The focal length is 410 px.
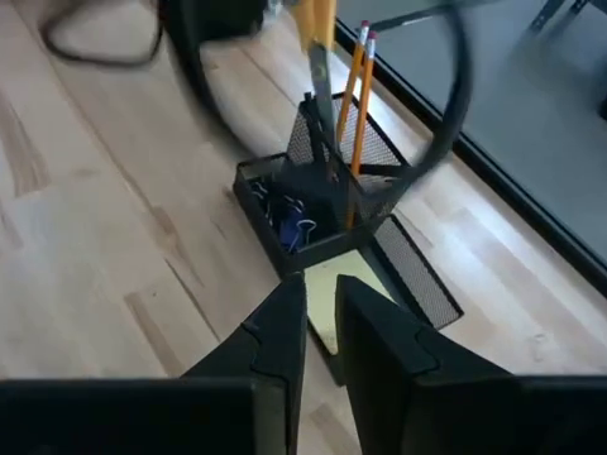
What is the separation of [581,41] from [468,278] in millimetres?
2827

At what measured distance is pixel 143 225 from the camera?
0.353 metres

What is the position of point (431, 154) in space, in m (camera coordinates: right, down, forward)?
(0.151, -0.086, 0.490)

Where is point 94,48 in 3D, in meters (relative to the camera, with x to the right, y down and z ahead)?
(-0.235, -0.201, 0.450)

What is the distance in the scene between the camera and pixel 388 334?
0.073m

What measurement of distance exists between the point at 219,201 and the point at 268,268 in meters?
0.081

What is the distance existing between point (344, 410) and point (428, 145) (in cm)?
32.3

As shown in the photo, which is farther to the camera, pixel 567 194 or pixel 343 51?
pixel 567 194

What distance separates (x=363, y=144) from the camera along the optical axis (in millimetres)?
347

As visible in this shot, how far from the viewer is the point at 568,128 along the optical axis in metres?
2.037

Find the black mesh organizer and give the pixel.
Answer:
(321, 207)

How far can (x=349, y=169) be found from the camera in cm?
32.0

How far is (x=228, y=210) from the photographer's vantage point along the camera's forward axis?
38.3 cm

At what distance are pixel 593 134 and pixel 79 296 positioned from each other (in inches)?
95.36

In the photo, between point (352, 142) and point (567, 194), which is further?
point (567, 194)

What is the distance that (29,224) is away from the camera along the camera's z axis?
0.329 meters

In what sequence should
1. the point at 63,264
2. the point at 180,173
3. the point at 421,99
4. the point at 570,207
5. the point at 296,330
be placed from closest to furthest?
the point at 296,330 → the point at 63,264 → the point at 180,173 → the point at 421,99 → the point at 570,207

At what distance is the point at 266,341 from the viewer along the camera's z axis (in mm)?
69
